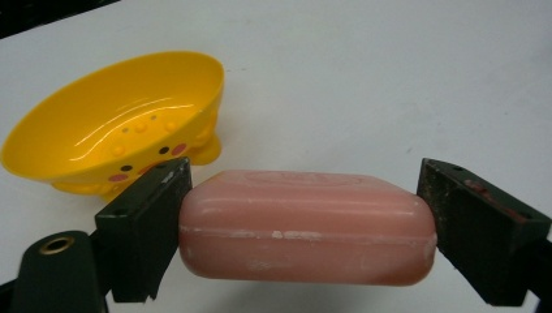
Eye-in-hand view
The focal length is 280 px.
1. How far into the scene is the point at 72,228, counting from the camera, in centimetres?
18.2 cm from the camera.
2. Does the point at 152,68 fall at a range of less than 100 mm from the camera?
no
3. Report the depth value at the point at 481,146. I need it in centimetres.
About 20.1 cm.
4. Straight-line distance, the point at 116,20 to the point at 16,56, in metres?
That's roughly 0.101 m.
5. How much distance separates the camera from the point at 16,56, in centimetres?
It's about 27.9 cm away.
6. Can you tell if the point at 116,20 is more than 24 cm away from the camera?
yes
